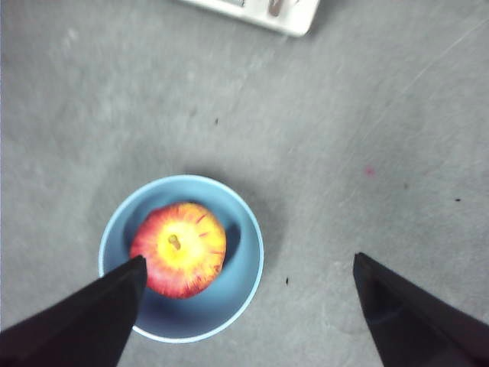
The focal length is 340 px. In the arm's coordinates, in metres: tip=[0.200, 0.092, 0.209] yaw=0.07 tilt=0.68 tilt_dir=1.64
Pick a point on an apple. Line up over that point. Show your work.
Apple: at (180, 237)
Going straight down, the gripper lands at: (249, 279)
Gap right in the image ≈ -0.050 m
Gap up in the image ≈ 0.029 m
Image right, in the arm's axes = (cos(yaw), sin(yaw)) = (cos(0.07), sin(0.07)) = (0.998, 0.070)
Image up, in the arm's axes = (-sin(yaw), cos(yaw)) = (-0.070, 0.998)
Move = gap right × image right + gap up × image up = -0.050 × (0.998, 0.070) + 0.029 × (-0.070, 0.998) = (-0.052, 0.025) m
Goal = tip + move = (0.200, 0.092) + (-0.052, 0.025) = (0.148, 0.117) m
Distance to move = √((-0.052)² + 0.025²) = 0.058 m
Lined up already (within 0.02 m)? 0.058 ≥ 0.02, so no
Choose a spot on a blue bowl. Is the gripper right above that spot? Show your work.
Blue bowl: at (169, 320)
Going straight down, the gripper lands at: (249, 279)
Gap right in the image ≈ -0.059 m
Gap up in the image ≈ -0.030 m
Image right, in the arm's axes = (cos(yaw), sin(yaw)) = (cos(0.07), sin(0.07)) = (0.998, 0.070)
Image up, in the arm's axes = (-sin(yaw), cos(yaw)) = (-0.070, 0.998)
Move = gap right × image right + gap up × image up = -0.059 × (0.998, 0.070) + (-0.030) × (-0.070, 0.998) = (-0.057, -0.034) m
Goal = tip + move = (0.200, 0.092) + (-0.057, -0.034) = (0.143, 0.058) m
Distance to move = √((-0.057)² + (-0.034)²) = 0.066 m
Lined up (within 0.02 m)? 0.066 ≥ 0.02, so no
